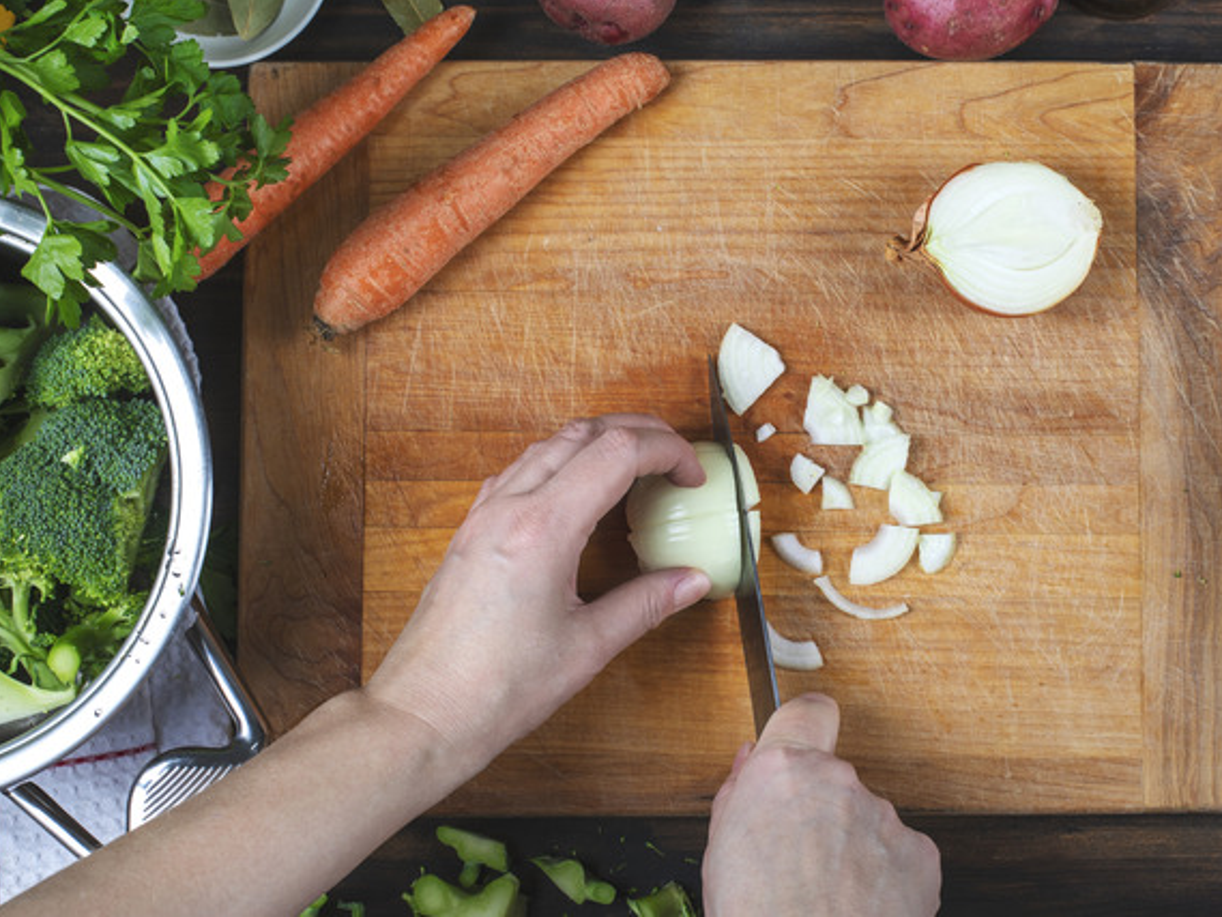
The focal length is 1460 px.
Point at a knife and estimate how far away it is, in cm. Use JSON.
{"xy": [748, 572], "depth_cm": 56.5}
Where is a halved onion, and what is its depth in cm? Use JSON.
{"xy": [1006, 237], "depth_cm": 56.9}
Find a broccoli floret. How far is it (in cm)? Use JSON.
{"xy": [82, 492], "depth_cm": 52.4}
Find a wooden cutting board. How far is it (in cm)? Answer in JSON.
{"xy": [799, 260], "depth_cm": 59.9}
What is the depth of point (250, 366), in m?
0.596
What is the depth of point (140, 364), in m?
0.534
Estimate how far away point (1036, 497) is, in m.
0.596
